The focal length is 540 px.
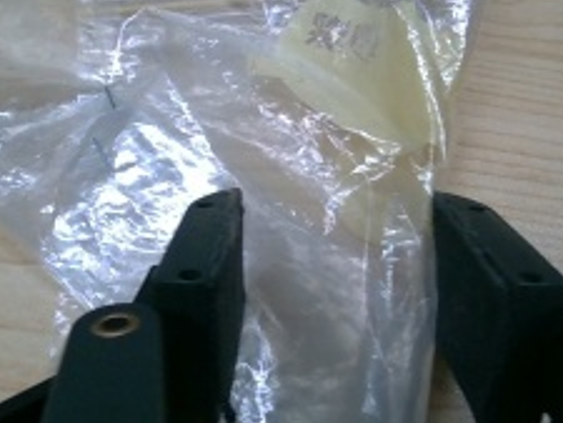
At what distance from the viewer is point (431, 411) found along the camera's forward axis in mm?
88

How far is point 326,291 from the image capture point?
0.093 metres

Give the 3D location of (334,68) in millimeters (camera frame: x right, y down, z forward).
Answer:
(12, -32, 124)

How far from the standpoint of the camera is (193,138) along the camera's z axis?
11.4cm

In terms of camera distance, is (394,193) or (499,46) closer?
(394,193)

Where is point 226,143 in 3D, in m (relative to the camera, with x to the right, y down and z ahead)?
(-0.011, -0.014, 0.113)

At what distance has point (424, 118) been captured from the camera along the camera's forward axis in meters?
0.113

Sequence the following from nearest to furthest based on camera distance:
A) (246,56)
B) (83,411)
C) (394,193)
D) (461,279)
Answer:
1. (83,411)
2. (461,279)
3. (394,193)
4. (246,56)

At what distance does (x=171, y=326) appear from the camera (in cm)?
7.2

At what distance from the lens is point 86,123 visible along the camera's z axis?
12.0 cm

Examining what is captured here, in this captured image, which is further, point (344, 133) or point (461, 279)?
point (344, 133)

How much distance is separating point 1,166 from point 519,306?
104 mm

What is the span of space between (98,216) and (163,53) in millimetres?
49

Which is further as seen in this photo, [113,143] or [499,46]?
[499,46]

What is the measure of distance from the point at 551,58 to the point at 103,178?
11.9cm

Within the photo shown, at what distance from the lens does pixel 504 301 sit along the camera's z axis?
0.069m

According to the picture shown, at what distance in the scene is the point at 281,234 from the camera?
0.100 metres

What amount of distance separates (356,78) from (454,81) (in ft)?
0.084

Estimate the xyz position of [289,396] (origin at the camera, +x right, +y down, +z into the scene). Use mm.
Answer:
(1, 29, 85)

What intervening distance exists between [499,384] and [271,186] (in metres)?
0.054

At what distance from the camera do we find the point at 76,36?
140mm

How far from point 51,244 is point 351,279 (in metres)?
0.059

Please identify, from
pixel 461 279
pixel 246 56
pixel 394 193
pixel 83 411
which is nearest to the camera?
pixel 83 411
